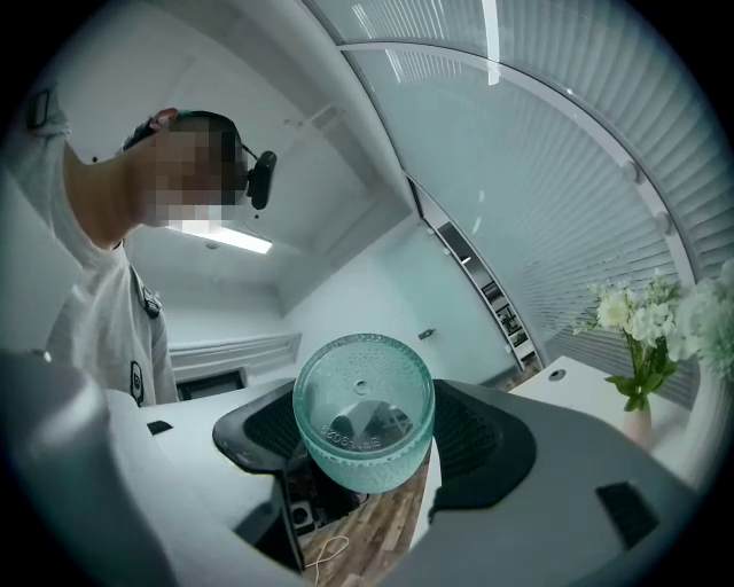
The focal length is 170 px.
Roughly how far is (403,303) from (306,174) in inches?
86.35

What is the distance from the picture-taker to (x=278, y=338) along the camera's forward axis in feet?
8.866

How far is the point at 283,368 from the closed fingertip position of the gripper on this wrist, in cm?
337.7

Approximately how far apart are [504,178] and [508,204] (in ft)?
0.366

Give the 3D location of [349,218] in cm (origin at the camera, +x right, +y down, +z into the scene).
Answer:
(-29.8, -129.8, 275.9)

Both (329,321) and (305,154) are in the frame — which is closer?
(305,154)

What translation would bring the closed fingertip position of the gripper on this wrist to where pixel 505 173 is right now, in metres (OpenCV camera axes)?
(0.457, -0.450, 0.298)

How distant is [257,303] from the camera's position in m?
2.982

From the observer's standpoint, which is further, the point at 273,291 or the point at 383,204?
the point at 273,291

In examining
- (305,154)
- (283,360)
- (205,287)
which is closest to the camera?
(305,154)

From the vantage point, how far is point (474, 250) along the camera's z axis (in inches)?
44.69

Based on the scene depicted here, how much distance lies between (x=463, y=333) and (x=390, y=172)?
212.5cm

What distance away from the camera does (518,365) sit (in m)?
1.601

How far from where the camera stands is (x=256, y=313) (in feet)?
9.398

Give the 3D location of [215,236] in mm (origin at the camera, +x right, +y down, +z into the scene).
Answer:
(-1579, -613, 1410)

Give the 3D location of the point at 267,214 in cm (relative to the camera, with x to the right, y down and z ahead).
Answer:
(-143.8, -117.2, 218.4)

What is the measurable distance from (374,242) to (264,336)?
7.222 feet

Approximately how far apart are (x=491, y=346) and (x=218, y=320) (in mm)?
3859

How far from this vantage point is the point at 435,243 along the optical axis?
211.2cm

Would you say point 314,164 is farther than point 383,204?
No

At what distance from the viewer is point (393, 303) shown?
2.322 metres

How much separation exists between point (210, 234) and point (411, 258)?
7.753 ft

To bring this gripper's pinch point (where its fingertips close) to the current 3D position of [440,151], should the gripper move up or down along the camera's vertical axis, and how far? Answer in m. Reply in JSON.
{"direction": "up", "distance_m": 0.745}

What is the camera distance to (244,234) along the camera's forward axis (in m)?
1.640

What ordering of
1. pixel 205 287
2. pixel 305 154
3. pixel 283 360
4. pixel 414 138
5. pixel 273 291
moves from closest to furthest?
pixel 414 138 → pixel 305 154 → pixel 205 287 → pixel 283 360 → pixel 273 291

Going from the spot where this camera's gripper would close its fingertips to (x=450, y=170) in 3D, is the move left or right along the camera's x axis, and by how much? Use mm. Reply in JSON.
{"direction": "right", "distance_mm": 427}

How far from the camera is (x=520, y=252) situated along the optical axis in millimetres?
611
